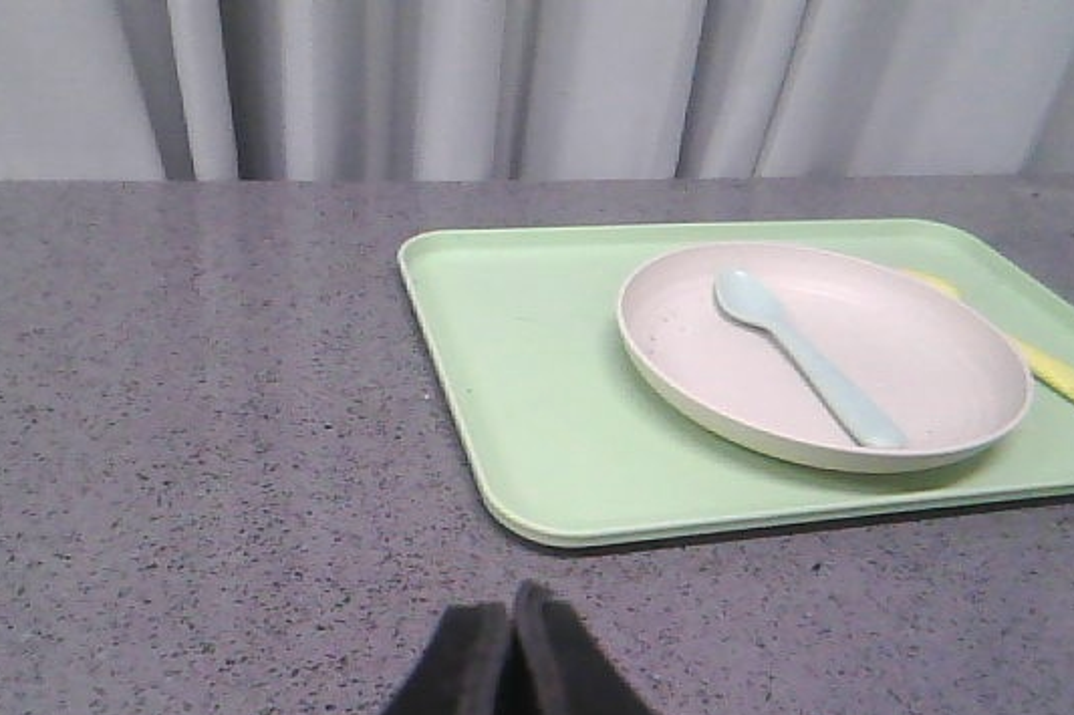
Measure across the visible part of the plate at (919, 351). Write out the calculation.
Real size ≈ 19.0 cm
Edge pixels: (619, 304), (1023, 414)
Size in the image = √((1023 − 619)² + (414 − 304)²) = 419 px
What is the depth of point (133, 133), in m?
0.608
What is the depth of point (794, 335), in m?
0.512
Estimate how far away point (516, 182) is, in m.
0.682
